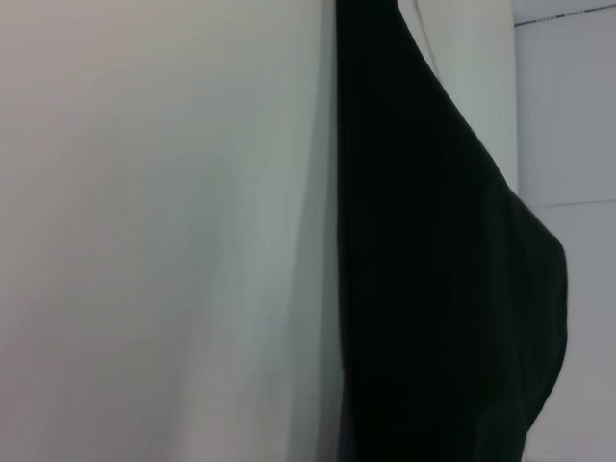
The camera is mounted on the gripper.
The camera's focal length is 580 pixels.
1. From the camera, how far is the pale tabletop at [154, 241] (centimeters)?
about 13.0 cm
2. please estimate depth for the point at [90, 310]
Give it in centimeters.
about 11.2 cm
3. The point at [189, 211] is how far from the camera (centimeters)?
about 14.2 cm
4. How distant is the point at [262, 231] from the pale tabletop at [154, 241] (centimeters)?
about 4.9 cm
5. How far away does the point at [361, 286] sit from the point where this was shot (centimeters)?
about 24.8 cm
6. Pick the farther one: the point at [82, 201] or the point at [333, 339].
the point at [333, 339]
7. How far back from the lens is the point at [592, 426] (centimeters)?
about 76.4 cm
